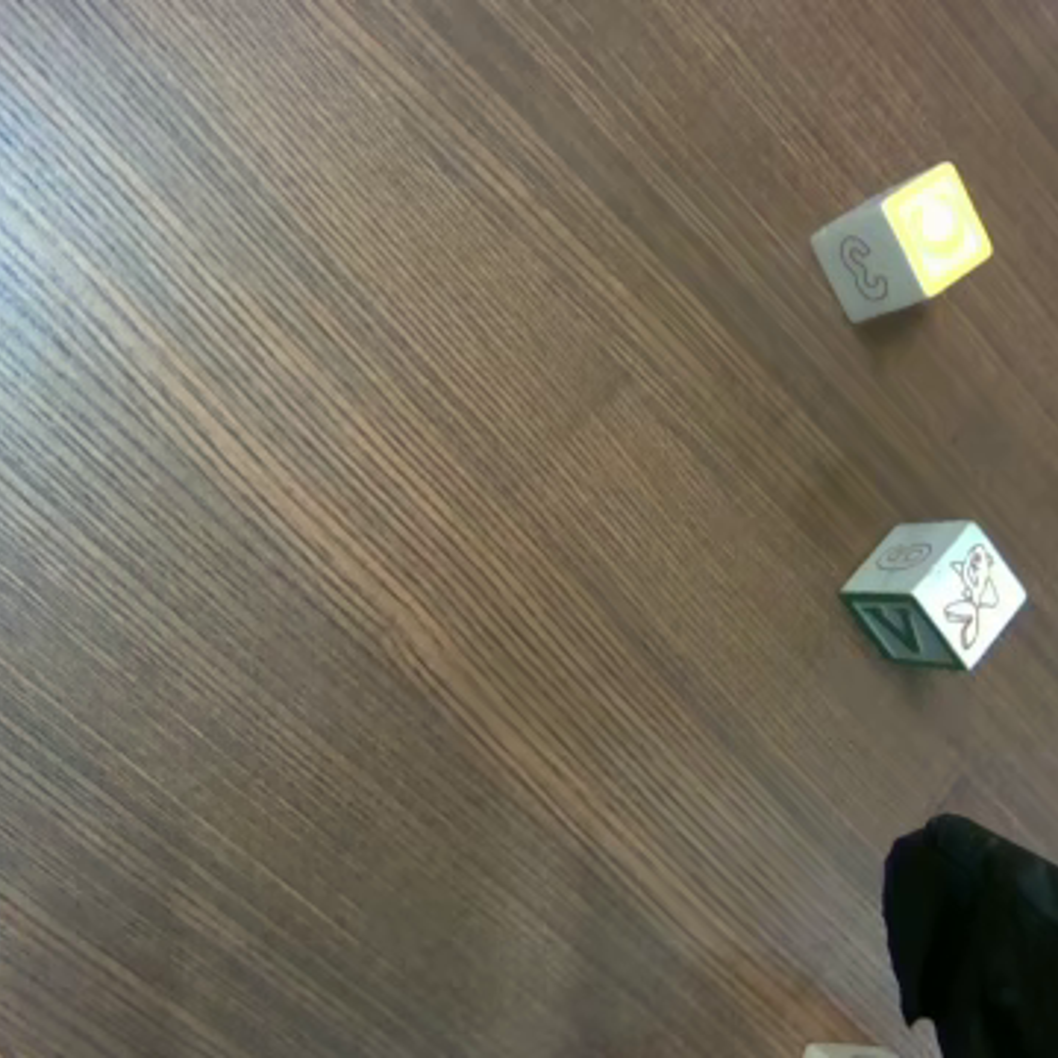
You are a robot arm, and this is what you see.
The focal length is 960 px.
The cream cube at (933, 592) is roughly 4 cm across.
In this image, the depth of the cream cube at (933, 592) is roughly 26 cm.
